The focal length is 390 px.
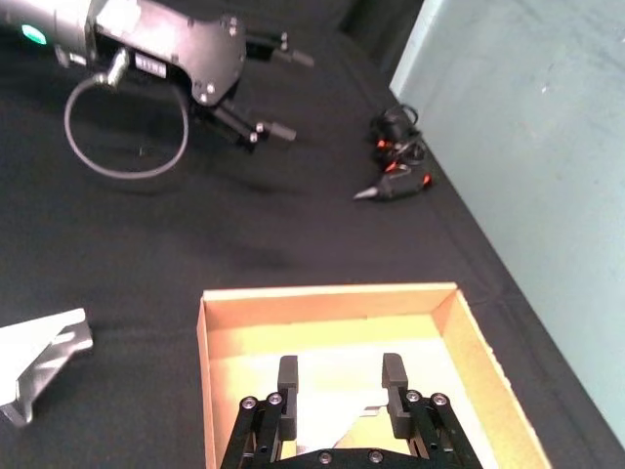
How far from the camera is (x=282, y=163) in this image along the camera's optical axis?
40.8 centimetres

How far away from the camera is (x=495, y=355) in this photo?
0.333m

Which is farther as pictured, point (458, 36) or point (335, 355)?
point (458, 36)

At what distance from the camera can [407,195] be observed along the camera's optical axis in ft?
1.447

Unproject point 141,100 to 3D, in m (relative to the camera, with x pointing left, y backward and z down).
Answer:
(0.177, -0.396, -0.140)

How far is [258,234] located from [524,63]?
0.669 metres

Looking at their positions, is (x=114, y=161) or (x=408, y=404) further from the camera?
(x=114, y=161)

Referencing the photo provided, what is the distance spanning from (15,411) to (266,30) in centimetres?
29.6

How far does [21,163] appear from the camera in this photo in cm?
30.0

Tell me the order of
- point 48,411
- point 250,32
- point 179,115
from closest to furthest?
point 48,411
point 250,32
point 179,115

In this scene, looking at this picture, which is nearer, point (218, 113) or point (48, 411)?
point (48, 411)

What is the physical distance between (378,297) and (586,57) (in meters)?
0.604

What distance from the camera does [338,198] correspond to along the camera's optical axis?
401mm

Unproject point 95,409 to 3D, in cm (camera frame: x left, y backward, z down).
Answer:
(12.1, -21.2, 9.7)

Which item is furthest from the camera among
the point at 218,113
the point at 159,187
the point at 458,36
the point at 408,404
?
the point at 458,36

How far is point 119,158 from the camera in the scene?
0.336m

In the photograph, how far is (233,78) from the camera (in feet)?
0.901

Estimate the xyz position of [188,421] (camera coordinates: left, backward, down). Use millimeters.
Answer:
(72, -223, 109)

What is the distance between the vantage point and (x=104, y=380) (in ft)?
0.732

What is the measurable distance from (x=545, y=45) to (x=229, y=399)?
2.549 ft

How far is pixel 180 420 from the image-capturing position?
22.2cm

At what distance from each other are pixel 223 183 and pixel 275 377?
0.610ft

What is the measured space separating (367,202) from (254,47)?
0.620 feet
